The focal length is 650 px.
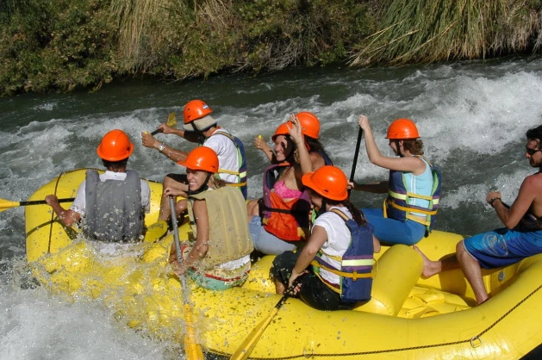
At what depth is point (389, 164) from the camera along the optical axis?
4654 mm

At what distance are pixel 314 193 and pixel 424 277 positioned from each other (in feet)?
4.73

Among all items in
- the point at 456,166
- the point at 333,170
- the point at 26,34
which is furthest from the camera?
the point at 26,34

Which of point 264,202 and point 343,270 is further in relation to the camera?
point 264,202

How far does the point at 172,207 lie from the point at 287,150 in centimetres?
99

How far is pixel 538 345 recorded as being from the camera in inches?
160

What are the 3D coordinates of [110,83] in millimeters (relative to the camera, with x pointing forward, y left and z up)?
(11854, 2963, 1792)

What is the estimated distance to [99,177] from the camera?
180 inches

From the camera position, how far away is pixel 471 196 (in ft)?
24.0

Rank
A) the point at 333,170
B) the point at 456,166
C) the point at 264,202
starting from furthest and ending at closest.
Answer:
the point at 456,166, the point at 264,202, the point at 333,170

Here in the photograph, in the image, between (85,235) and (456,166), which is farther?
(456,166)

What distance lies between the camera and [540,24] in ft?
36.5

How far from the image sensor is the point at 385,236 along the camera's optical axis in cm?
497

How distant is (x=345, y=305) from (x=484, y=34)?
8.20 m

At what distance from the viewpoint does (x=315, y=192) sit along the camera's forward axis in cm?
404

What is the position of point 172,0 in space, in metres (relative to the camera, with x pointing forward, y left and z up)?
(11.82, 1.81, 3.31)

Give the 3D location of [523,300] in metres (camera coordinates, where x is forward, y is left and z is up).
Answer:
(4.21, -1.63, -0.77)

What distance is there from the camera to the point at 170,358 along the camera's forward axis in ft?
14.3

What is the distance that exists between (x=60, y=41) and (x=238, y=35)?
3.24 meters

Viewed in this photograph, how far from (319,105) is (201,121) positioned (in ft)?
15.5

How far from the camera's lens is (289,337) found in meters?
4.16

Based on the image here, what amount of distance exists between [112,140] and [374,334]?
220 cm

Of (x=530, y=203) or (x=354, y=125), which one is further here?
(x=354, y=125)
